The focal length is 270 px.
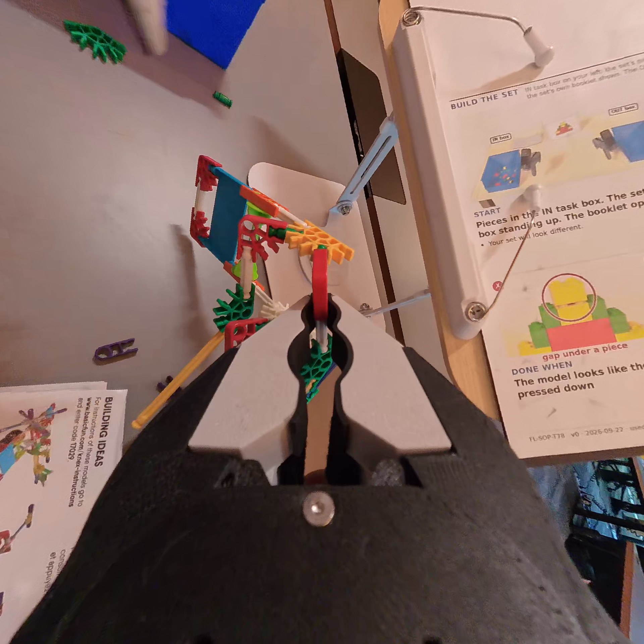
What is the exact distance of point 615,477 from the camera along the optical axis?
3.89 meters

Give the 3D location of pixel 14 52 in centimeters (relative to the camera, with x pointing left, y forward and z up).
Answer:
(21.2, 18.6, 18.6)

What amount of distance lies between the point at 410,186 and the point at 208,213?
177mm

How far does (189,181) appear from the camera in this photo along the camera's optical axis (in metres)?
0.25

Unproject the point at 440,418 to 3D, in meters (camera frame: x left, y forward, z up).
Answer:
(-0.031, 0.071, -0.025)

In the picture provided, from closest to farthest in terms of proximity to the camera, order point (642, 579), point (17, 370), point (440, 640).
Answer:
point (440, 640) → point (17, 370) → point (642, 579)

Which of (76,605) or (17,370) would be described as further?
(17,370)

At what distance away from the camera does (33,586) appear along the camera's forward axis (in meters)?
0.14

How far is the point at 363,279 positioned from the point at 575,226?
0.726 feet

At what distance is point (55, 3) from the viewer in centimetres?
20.6

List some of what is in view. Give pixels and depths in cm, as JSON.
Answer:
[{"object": "yellow connector", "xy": [320, 240], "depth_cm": 13.4}, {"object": "purple clip", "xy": [115, 350], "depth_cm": 19.1}, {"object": "red rod", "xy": [320, 282], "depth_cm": 11.2}, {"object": "instruction board", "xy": [557, 244], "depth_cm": 16.9}, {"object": "booklet", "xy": [52, 470], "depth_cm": 14.9}, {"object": "model", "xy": [251, 244], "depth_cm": 14.1}]

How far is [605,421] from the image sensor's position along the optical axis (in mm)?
154

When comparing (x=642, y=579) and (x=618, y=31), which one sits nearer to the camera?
(x=618, y=31)

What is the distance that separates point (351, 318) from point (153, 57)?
32.1 cm

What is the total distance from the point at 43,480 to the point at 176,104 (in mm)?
307

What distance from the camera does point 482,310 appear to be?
0.504 ft

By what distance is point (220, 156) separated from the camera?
271 mm

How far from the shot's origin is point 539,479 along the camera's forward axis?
288.5 cm
